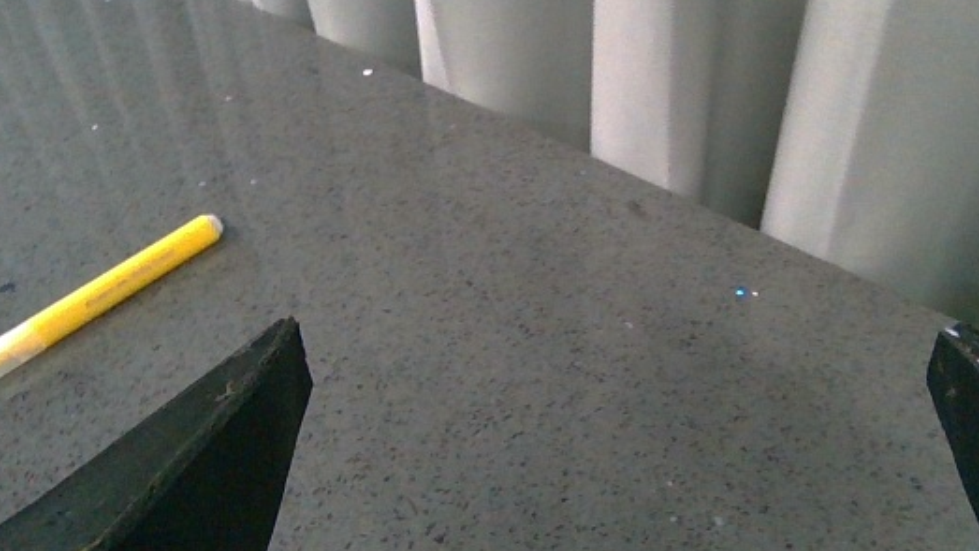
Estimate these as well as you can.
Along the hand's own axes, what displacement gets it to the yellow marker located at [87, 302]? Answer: 231 millimetres to the left / 164 millimetres down / 204 millimetres forward
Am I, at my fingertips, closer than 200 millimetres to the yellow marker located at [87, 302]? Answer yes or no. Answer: No
